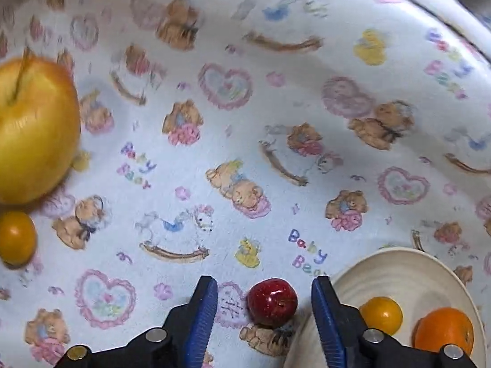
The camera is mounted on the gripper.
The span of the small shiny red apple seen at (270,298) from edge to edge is 2.7 cm.
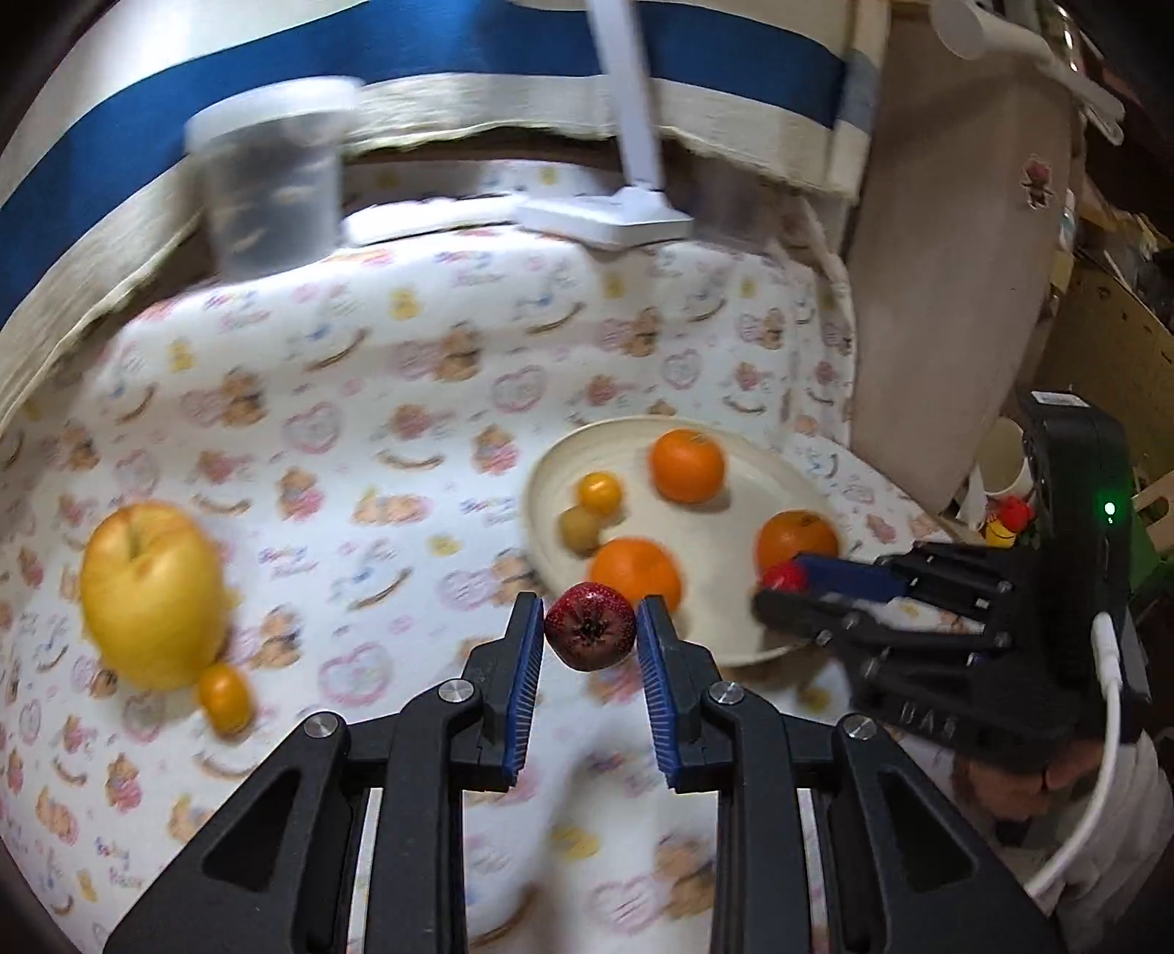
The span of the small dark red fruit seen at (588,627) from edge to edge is 2.5 cm.
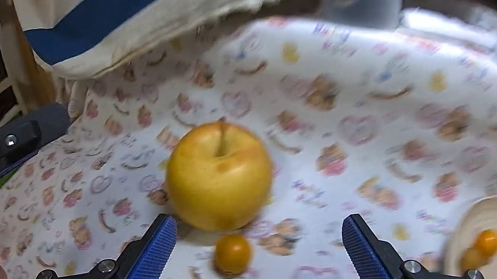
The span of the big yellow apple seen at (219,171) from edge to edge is 8.1 cm.
